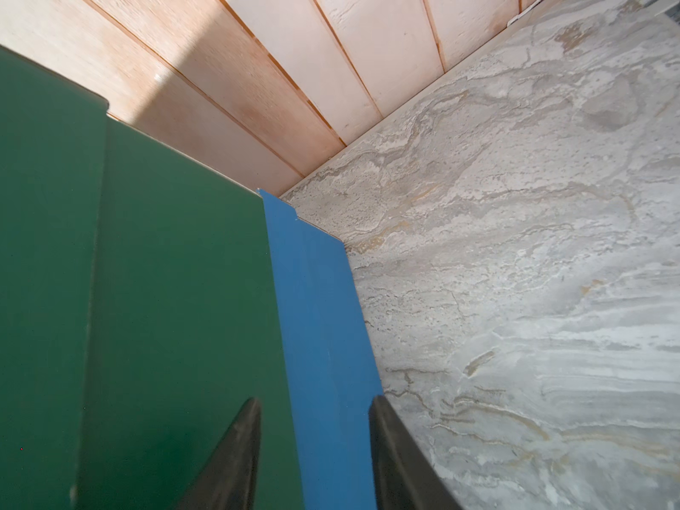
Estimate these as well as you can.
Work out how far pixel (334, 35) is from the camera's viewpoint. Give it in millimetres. 238 millimetres.
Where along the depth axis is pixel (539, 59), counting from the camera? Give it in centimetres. 23.0 centimetres.
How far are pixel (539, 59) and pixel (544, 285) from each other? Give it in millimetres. 163 millimetres.
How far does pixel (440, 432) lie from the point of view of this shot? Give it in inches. 8.4 inches.
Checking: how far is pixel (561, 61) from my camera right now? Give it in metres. 0.221 metres.
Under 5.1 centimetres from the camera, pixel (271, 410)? Nope.
